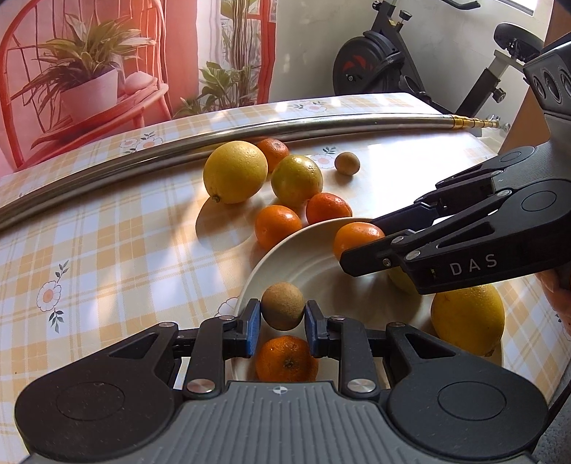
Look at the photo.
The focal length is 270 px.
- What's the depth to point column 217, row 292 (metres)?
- Approx. 0.190 metres
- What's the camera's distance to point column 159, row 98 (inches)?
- Approx. 22.9 inches
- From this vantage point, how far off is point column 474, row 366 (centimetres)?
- Approx. 5.7 centimetres
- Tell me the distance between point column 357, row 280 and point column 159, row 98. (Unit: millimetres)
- Approx. 652 millimetres
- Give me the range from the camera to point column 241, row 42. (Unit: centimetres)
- Approx. 70.5 centimetres
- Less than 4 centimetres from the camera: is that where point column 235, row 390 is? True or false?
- False
